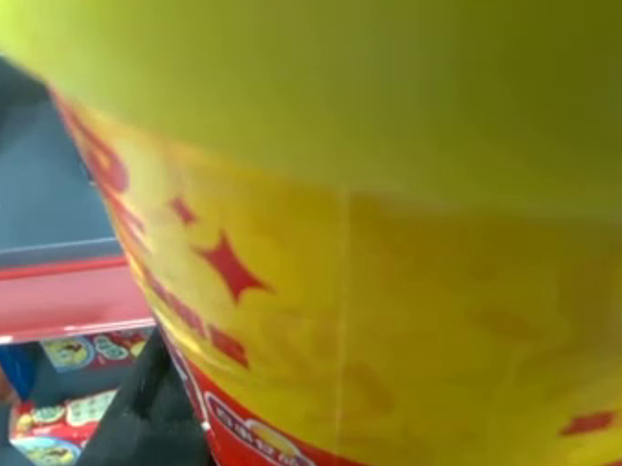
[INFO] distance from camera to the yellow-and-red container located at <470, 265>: 3.8 cm
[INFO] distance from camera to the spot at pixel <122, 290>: 31.4 cm
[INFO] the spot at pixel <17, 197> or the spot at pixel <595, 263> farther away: the spot at pixel <17, 197>
